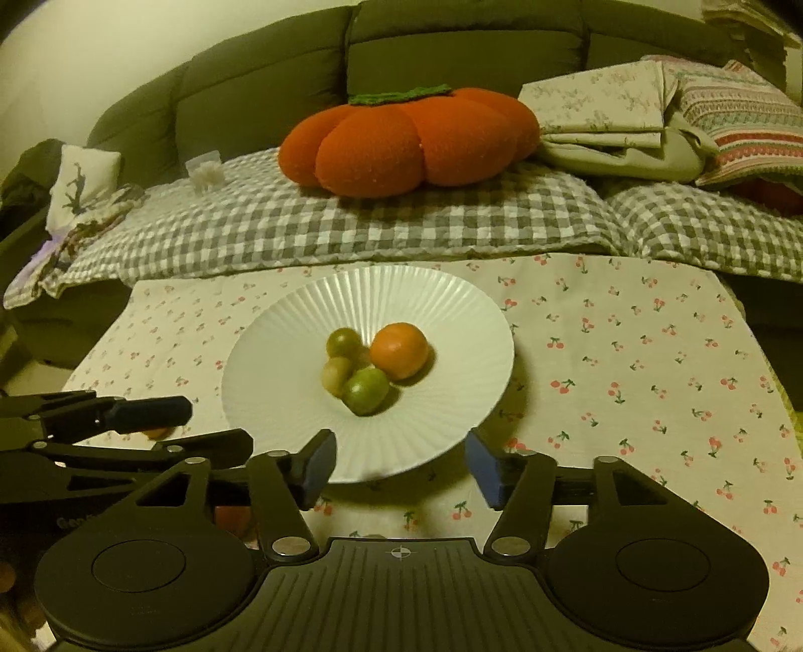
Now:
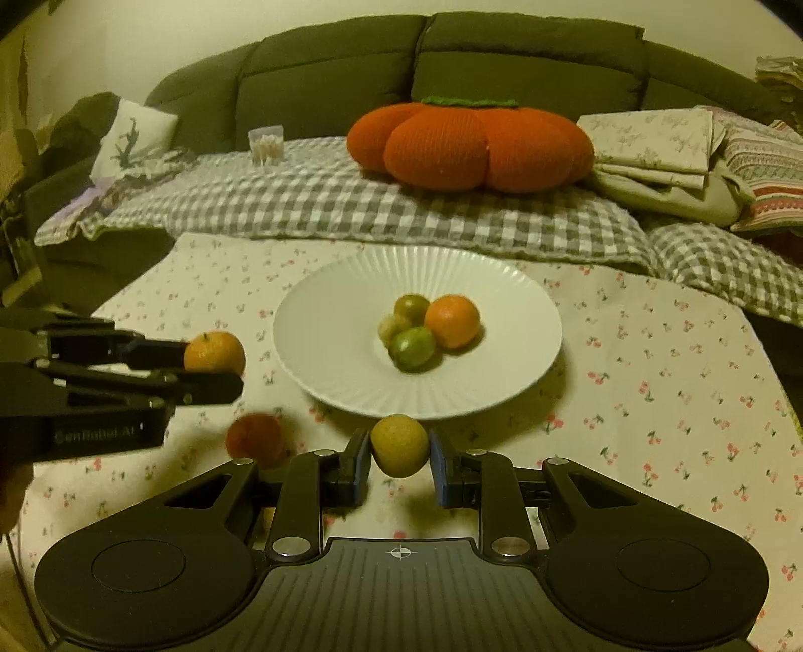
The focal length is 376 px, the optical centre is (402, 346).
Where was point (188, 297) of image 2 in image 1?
[149, 354]
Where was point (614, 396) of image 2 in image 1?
[580, 405]
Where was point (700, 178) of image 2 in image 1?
[657, 136]
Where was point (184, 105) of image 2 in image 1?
[124, 139]
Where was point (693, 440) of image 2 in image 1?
[670, 440]
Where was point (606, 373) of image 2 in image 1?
[570, 380]
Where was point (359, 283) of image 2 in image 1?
[304, 320]
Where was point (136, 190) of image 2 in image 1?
[89, 239]
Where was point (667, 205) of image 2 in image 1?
[625, 169]
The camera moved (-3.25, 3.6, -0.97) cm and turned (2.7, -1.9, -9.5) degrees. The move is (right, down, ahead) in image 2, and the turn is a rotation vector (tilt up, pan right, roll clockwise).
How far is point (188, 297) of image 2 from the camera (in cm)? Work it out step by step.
In image 1: (149, 354)
Lens distortion: too large to triangulate
Depth ≈ 38.2 cm
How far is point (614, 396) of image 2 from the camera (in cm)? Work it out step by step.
In image 1: (580, 405)
Lens distortion: too large to triangulate
Depth ≈ 24.4 cm
